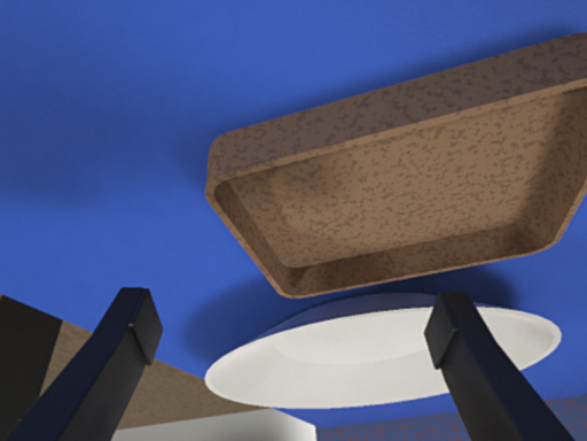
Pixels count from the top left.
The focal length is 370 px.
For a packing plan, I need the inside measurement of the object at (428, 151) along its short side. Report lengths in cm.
10.1 cm
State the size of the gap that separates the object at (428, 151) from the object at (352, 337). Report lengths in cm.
1.4 cm
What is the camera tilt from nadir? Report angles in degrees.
54°
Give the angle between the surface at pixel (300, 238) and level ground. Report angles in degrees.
0°
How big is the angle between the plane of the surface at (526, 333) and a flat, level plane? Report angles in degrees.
33°
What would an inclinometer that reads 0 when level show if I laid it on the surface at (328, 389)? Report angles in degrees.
32°
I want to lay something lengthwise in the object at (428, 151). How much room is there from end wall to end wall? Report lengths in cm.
13.6 cm
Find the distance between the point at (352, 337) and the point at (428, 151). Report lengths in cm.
22.1 cm
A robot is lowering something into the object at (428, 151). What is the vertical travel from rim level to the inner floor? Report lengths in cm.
1.8 cm
